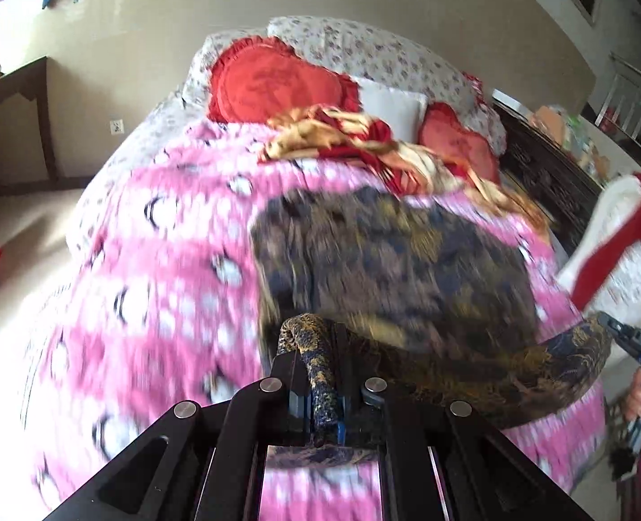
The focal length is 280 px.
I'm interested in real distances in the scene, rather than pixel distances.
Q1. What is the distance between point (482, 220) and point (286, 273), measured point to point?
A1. 41.8cm

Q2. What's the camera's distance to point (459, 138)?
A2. 89.5cm

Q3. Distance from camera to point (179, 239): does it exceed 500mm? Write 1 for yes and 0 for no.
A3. 0

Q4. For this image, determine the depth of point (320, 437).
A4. 7.0cm

